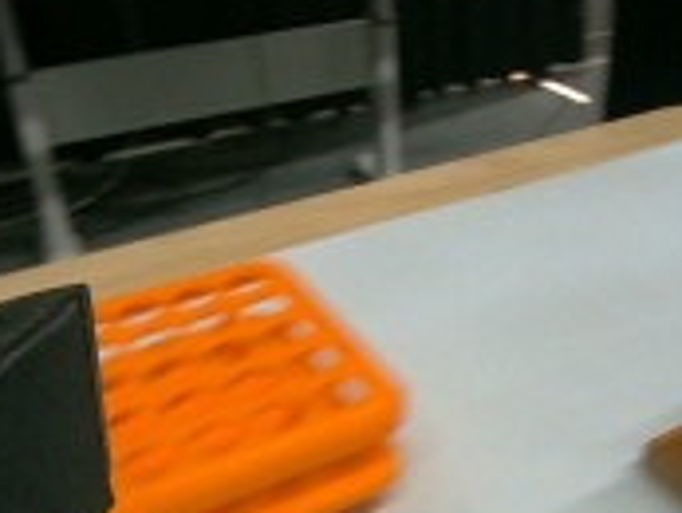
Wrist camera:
Depth check: which is nearer the camera, the point at (x=482, y=53) or the point at (x=514, y=325)? Answer in JSON. -> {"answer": "point at (x=514, y=325)"}
How far apart, point to point, are the point at (x=609, y=420) and the point at (x=478, y=21) in cm? Answer in JSON. -> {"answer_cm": 229}
Quick sanity check: the point at (x=478, y=21) more than 180 centimeters out from the camera? Answer in JSON. -> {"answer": true}
How far does the point at (x=506, y=171) lie from the point of view of this shot in cm? Answer in JSON. -> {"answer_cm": 62}
I need to know: is the point at (x=132, y=159) over 310 centimeters from the camera? Answer in JSON. -> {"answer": false}
Could you estimate how far the point at (x=609, y=420) is from the camera in cm? Answer in JSON. -> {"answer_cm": 35}
What distance separates the point at (x=155, y=69) from the point at (x=506, y=171) in cm? Answer in JSON. -> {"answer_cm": 126}
For this image, determine the depth of the point at (x=155, y=69). (in cm) Answer in JSON. -> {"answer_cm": 175}
